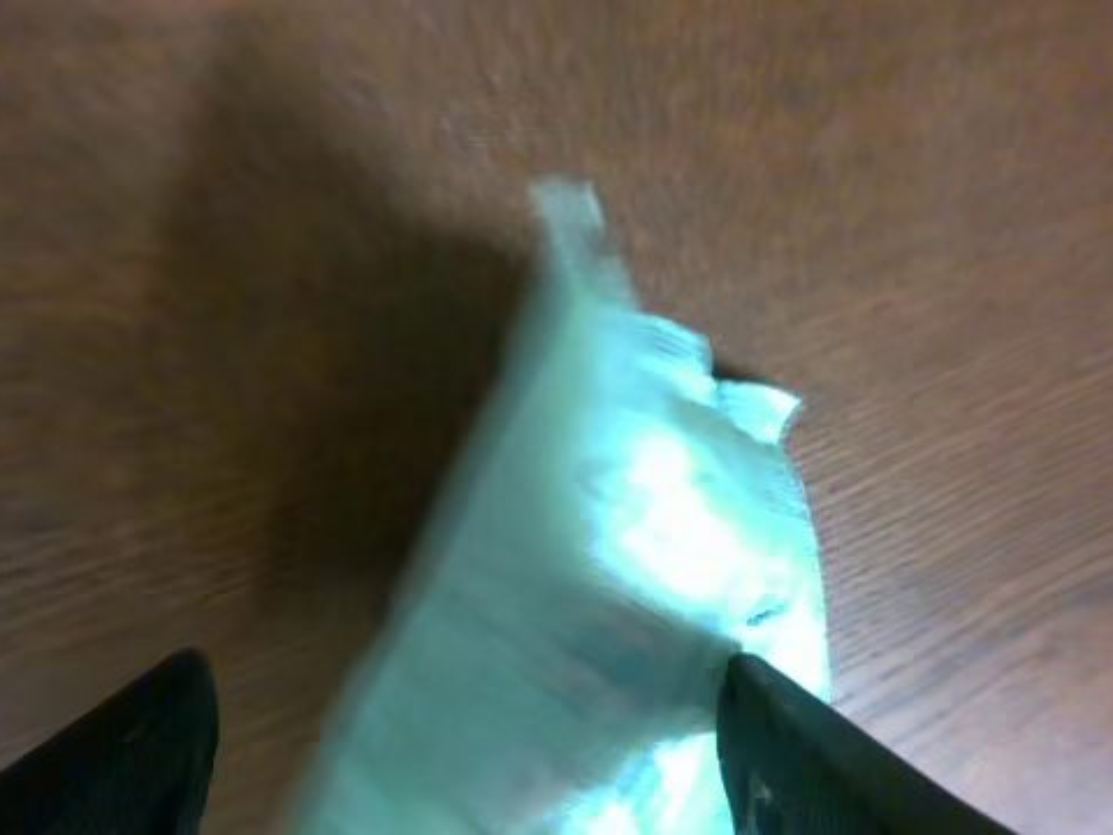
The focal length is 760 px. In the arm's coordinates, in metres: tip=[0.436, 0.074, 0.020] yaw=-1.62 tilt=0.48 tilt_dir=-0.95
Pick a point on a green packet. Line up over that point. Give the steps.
Green packet: pixel (615, 564)
Where the gripper would land: (420, 641)
Error right in the image ≈ 0.022 m
Error up in the image ≈ 0.013 m
Image right, in the arm's axes = (cos(yaw), sin(yaw)) = (cos(-1.62), sin(-1.62)) = (-0.049, -0.999)
Image up, in the arm's axes = (-sin(yaw), cos(yaw)) = (0.999, -0.049)
Move = error right × image right + error up × image up = 0.022 × (-0.049, -0.999) + 0.013 × (0.999, -0.049) = (0.012, -0.023) m
New position = tip + move = (0.436, 0.074) + (0.012, -0.023) = (0.448, 0.051) m
Length of the move = √(0.012² + (-0.023)²) = 0.026 m
Lined up already (within 0.02 m)? 0.026 ≥ 0.02, so no
